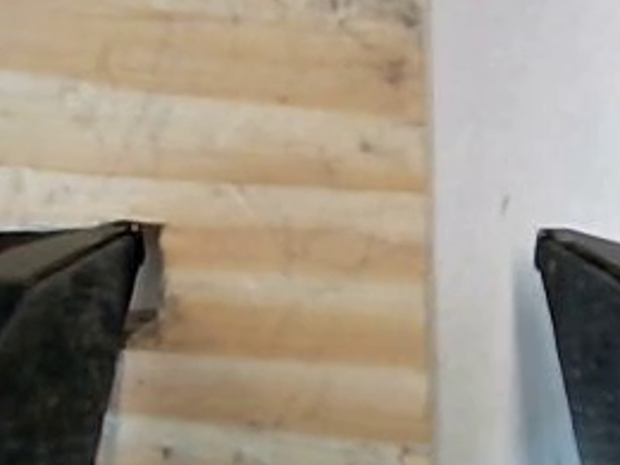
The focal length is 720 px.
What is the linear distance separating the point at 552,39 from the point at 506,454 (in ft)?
0.225

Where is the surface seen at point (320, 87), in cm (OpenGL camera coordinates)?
(0.2, 2.1, -10.5)

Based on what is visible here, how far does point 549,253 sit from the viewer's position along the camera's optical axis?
98 millimetres

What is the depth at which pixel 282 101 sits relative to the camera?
4.12 inches

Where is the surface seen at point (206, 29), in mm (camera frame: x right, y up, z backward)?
(-16, 31, -108)

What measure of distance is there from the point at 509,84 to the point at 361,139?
0.035m

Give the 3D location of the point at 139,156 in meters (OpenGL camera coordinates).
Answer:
(-0.025, 0.011, -0.105)

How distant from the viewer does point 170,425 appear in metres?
0.099

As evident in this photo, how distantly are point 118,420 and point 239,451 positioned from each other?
0.057 feet

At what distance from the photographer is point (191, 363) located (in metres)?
0.100

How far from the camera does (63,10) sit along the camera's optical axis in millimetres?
112

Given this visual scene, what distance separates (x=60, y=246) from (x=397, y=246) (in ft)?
0.143

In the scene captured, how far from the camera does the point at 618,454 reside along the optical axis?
80 mm

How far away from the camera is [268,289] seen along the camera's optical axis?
0.327 feet

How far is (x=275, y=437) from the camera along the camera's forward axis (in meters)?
0.096

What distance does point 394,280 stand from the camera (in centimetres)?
9.9

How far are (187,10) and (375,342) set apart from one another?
57 millimetres

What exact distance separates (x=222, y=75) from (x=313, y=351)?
0.043m
